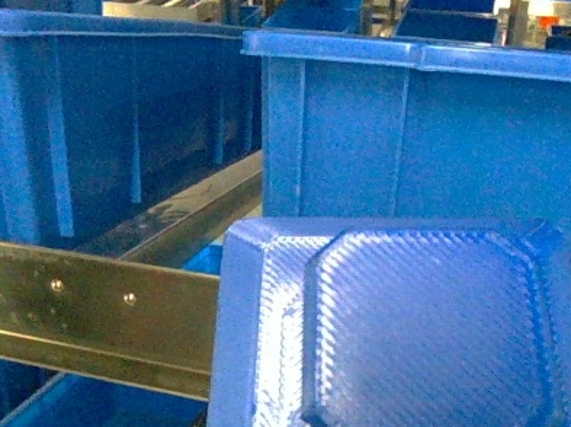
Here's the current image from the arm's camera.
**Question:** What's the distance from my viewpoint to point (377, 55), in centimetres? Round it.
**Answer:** 36

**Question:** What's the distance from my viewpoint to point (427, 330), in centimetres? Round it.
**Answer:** 6

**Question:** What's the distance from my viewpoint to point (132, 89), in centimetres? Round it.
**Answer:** 51

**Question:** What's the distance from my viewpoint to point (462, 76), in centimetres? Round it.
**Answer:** 36

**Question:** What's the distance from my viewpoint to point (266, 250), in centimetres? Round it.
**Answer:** 7

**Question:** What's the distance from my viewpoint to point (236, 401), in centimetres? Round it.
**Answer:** 6

